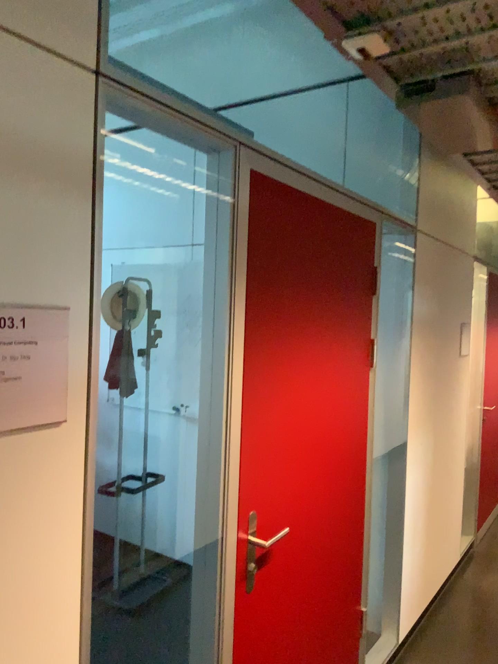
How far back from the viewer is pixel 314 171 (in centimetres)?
297

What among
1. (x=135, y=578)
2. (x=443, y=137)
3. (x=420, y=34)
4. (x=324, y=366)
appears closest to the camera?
(x=420, y=34)

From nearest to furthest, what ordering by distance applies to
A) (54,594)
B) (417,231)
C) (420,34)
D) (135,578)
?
(54,594) → (420,34) → (417,231) → (135,578)

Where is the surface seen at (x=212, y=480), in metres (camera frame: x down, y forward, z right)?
(0.42, 1.48, -0.09)

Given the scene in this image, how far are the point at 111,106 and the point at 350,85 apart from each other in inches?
86.1

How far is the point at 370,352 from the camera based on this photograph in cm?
225

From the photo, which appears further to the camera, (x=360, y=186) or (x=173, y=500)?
(x=173, y=500)

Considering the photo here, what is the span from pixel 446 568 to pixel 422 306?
1944 millimetres

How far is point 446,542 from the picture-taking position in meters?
3.56

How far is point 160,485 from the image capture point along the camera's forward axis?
11.6 ft

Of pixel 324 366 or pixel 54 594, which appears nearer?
pixel 54 594

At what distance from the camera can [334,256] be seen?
76.7 inches

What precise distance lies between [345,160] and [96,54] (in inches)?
82.3

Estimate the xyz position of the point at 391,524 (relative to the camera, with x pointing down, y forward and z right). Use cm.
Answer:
(97, 269, 70)

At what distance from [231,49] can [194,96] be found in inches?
14.1

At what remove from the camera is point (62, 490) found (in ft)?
3.40

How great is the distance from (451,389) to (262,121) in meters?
1.99

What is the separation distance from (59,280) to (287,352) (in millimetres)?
849

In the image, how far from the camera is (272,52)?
10.5ft

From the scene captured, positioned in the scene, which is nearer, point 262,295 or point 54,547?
point 54,547

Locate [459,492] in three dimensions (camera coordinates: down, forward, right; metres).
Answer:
(1.15, 3.77, 1.45)

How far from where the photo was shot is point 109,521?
388cm

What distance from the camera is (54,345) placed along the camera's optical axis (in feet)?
3.31
